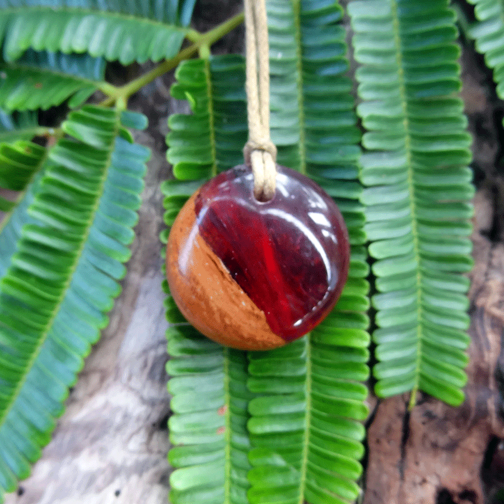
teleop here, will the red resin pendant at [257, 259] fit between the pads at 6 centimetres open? Yes.
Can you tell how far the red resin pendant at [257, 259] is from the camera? About 9 centimetres.
